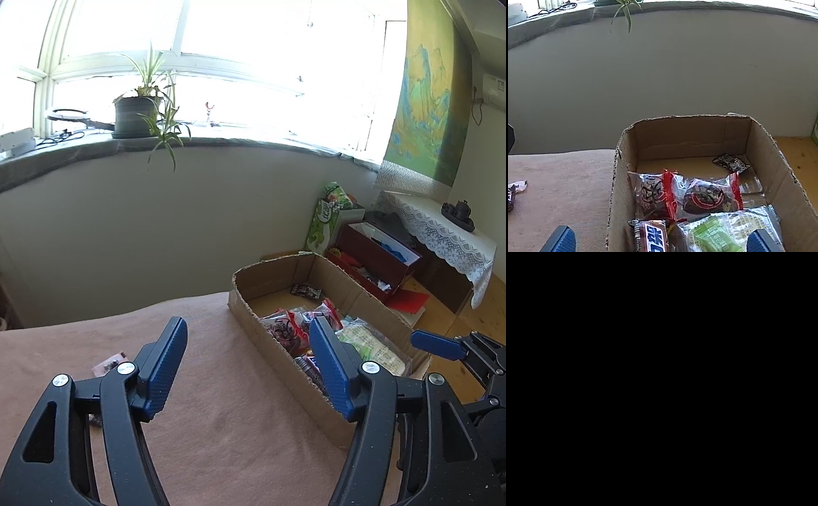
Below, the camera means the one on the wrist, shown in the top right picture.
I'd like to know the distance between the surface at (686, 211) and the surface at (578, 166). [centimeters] 18.4 centimeters
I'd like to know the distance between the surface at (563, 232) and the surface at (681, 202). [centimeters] 15.4 centimeters
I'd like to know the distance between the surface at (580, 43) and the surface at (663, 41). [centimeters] 23.1 centimeters
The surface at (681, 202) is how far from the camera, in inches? 9.2 inches
